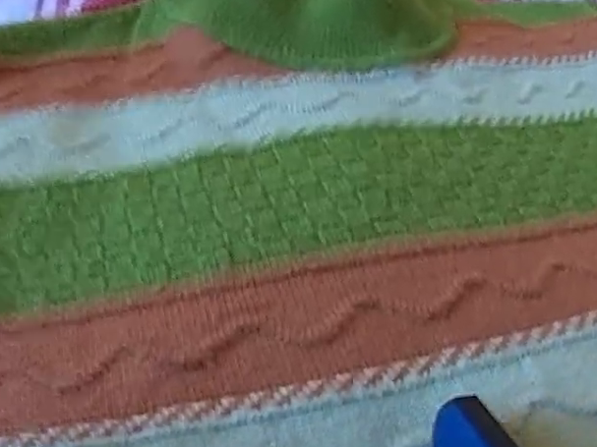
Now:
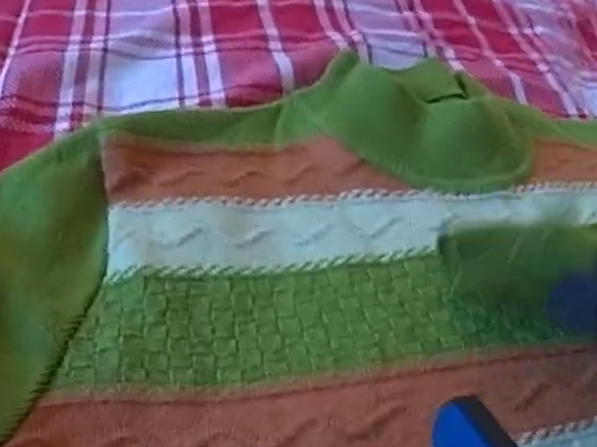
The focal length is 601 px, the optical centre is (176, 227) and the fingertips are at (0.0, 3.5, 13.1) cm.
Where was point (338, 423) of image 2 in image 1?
[163, 351]
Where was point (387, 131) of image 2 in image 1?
[258, 12]
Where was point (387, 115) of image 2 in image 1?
out of view
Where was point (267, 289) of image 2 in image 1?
[93, 195]
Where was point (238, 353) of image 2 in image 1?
[46, 271]
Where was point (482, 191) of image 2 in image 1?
[384, 67]
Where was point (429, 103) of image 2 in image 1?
out of view
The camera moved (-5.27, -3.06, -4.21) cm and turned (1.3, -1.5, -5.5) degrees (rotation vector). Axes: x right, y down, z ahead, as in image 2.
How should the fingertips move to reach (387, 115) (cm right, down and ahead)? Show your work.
Same point in image 1: out of view, so can't triangulate
Depth ≈ 27.0 cm
Right of the camera ≈ 10.0 cm
Down from the camera ≈ -5.3 cm
Offset = (right, down, depth) - fingertips = (10.0, -5.3, 27.0) - (0.0, 3.5, 13.1) = (10.0, -8.8, 13.9) cm
If I closed now, would that point be between the fingertips? no
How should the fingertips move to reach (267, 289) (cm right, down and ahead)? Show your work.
Same point in image 1: (93, 195)
Lens distortion: small
With the camera's turn undone = (93, 195) rotated by (-1.3, 1.5, 5.5) degrees = (112, 202)
Disparity in x = 112 - 267 = -155 px
Pixels from centre = 112 - 176 = -64 px
Depth = (focal length * move right - pixels from centre * move ahead) / disparity = (601 * (-5.27) - (-64) * (-4.21)) / (-155) = (-3167.27 - 269.44) / (-155) = -3436.71 / (-155) = 22.2 cm
Right of the camera = (x - centre x) * depth / focal length = (267 - 176) * 22.2 / 601 = 3.4 cm
Down from the camera = (y - centre y) * depth / focal length = (289 - 227) * 22.2 / 601 = 2.3 cm
Offset = (right, down, depth) - fingertips = (3.4, 2.3, 22.2) - (0.0, 3.5, 13.1) = (3.4, -1.2, 9.1) cm
If I closed now, would that point be between the fingertips? no
